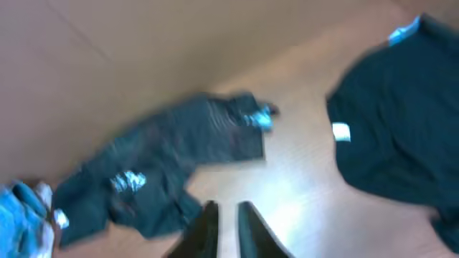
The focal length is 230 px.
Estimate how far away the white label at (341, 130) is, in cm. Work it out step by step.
True span ≈ 4.3 cm
Edges: (341, 122), (341, 140)
Span in the image = 140 − 122 = 18 px
Distance from the camera = focal length × true span ÷ span in the image = 230 × 4.3 ÷ 18 = 54.9 cm
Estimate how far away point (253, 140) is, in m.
0.59
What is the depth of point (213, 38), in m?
0.51
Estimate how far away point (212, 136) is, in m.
0.61
